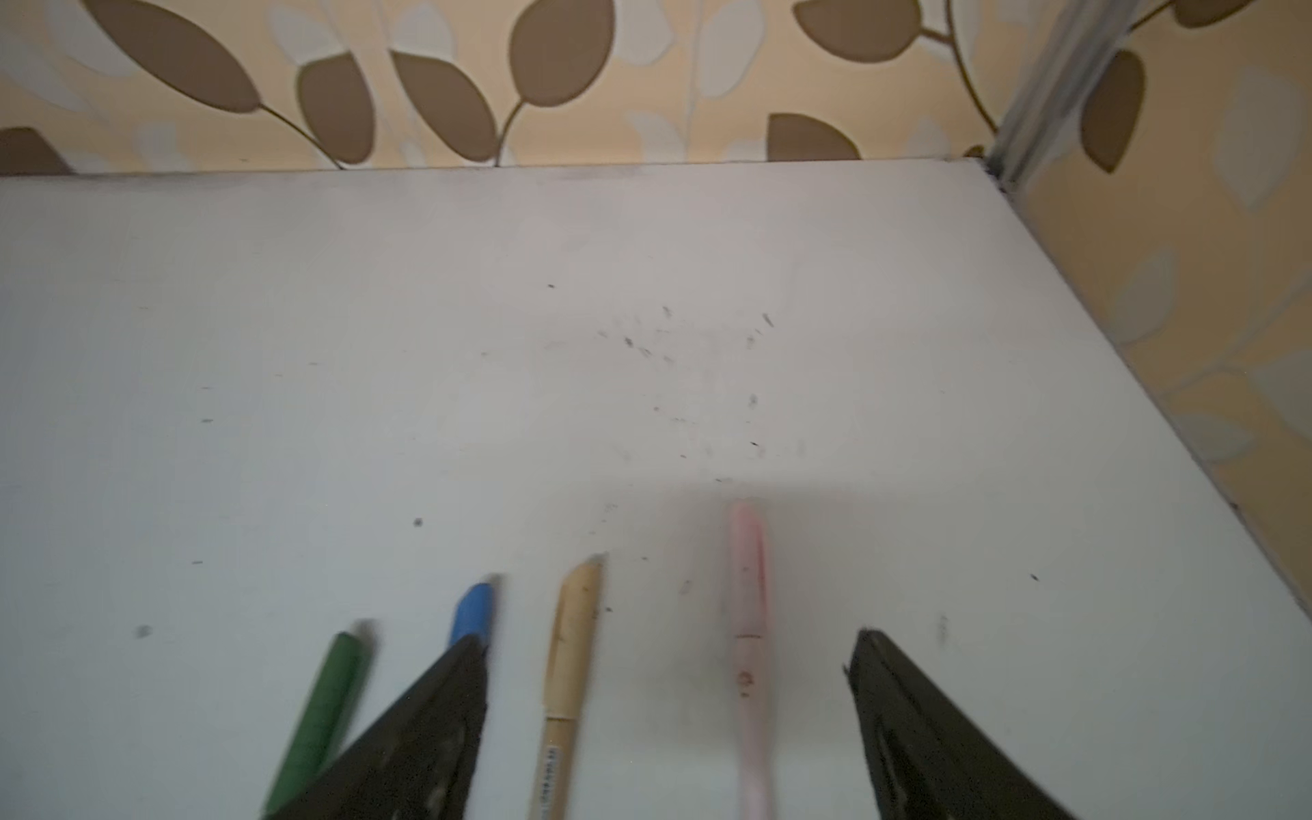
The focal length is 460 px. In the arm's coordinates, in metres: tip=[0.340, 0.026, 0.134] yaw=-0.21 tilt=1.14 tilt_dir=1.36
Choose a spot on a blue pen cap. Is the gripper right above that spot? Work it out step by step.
Blue pen cap: at (475, 607)
Going straight down, the gripper lands at: (667, 722)
Error right in the image ≈ -0.086 m
Error up in the image ≈ 0.041 m
Image right, in the arm's axes = (cos(yaw), sin(yaw)) = (cos(-0.21), sin(-0.21)) = (0.978, -0.208)
Image up, in the arm's axes = (-sin(yaw), cos(yaw)) = (0.208, 0.978)
Move = error right * image right + error up * image up = -0.086 * (0.978, -0.208) + 0.041 * (0.208, 0.978) = (-0.076, 0.058) m
Target = tip + move = (0.340, 0.026) + (-0.076, 0.058) = (0.264, 0.084) m
Distance to move = sqrt((-0.076)^2 + 0.058^2) = 0.096 m
Lined up (within 0.02 m)? 0.096 >= 0.02, so no
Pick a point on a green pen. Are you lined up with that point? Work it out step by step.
Green pen: at (330, 702)
Going straight down, the gripper lands at: (667, 722)
Error right in the image ≈ -0.141 m
Error up in the image ≈ 0.007 m
Image right, in the arm's axes = (cos(yaw), sin(yaw)) = (cos(-0.21), sin(-0.21)) = (0.978, -0.208)
Image up, in the arm's axes = (-sin(yaw), cos(yaw)) = (0.208, 0.978)
Move = error right * image right + error up * image up = -0.141 * (0.978, -0.208) + 0.007 * (0.208, 0.978) = (-0.136, 0.036) m
Target = tip + move = (0.340, 0.026) + (-0.136, 0.036) = (0.204, 0.062) m
Distance to move = sqrt((-0.136)^2 + 0.036^2) = 0.141 m
Lined up (within 0.02 m)? 0.141 >= 0.02, so no
